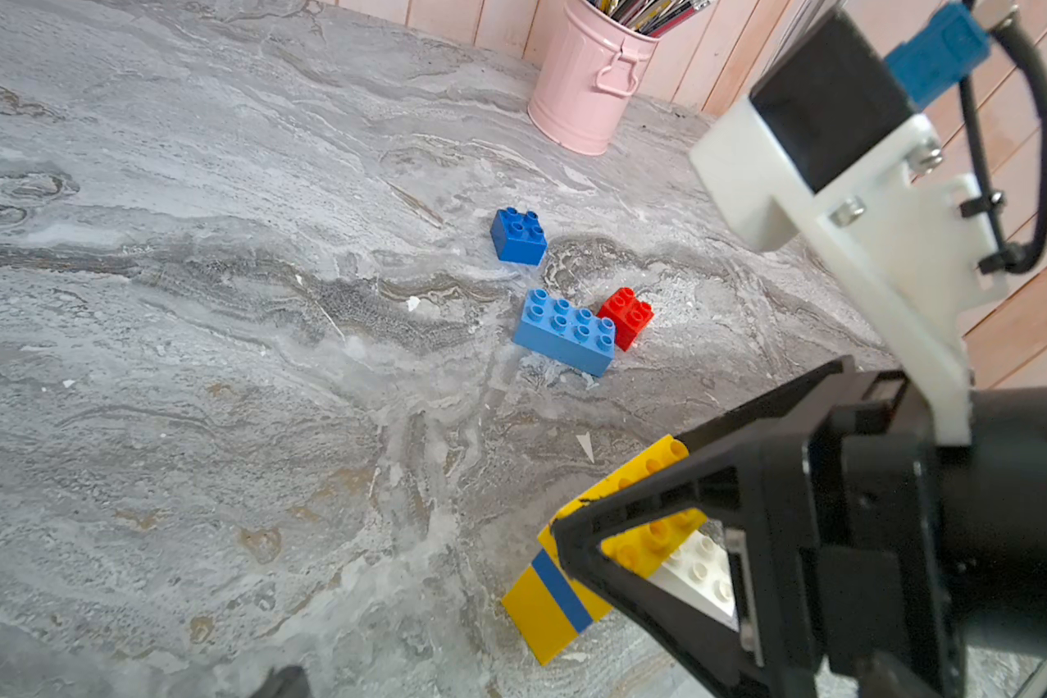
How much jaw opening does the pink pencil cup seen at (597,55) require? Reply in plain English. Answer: The true width of the pink pencil cup seen at (597,55) is 8.4 centimeters.
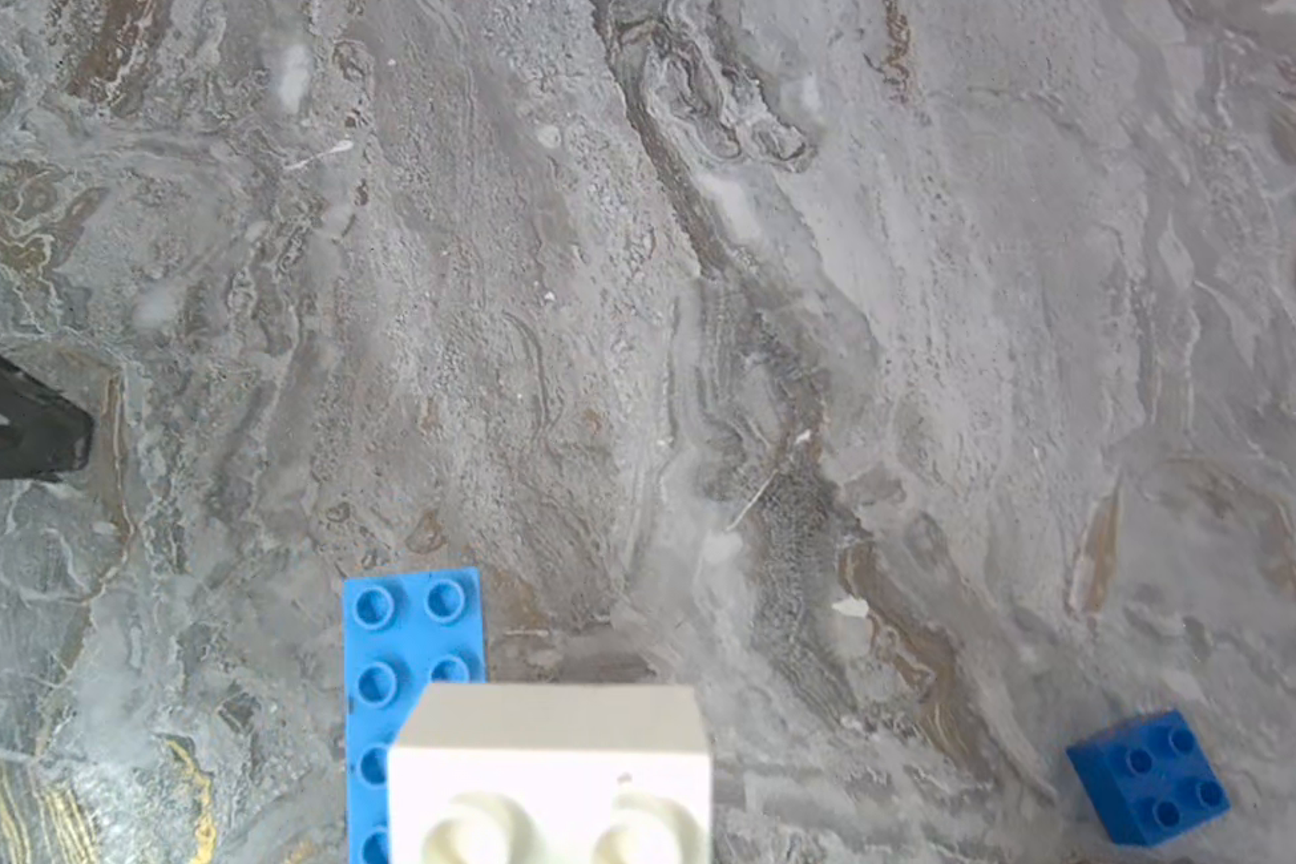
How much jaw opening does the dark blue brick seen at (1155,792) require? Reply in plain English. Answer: The true width of the dark blue brick seen at (1155,792) is 3.7 centimeters.
